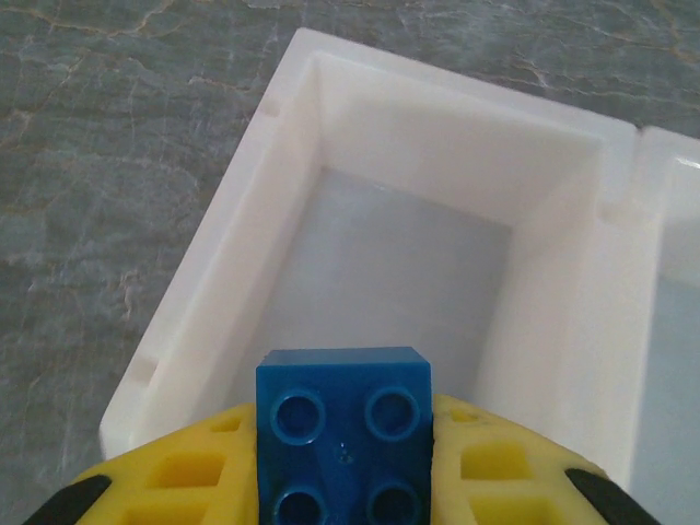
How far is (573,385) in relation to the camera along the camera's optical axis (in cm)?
11.5

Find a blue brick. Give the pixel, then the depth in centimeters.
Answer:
(343, 421), 7.6 centimeters

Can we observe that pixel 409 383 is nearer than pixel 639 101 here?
Yes

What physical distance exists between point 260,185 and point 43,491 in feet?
0.518

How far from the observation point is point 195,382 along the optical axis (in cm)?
13.9

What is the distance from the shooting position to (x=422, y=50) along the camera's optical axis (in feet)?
0.808

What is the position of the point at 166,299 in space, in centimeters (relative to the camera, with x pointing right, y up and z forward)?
(-5.0, -1.0, 12.1)

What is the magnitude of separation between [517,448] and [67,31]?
12.09 inches

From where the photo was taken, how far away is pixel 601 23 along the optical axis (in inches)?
10.02

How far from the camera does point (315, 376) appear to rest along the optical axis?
7.7cm

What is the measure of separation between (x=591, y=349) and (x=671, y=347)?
0.111 m

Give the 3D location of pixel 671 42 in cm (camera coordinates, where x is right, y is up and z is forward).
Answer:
(19.2, 13.0, 25.1)

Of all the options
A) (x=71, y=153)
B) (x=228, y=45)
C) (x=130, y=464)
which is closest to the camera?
(x=130, y=464)

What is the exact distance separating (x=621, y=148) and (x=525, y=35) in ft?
0.494

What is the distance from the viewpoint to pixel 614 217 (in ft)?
0.426

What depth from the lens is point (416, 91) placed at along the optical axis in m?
0.147

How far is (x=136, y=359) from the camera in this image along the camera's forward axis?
116mm

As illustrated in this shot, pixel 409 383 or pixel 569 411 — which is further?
pixel 569 411
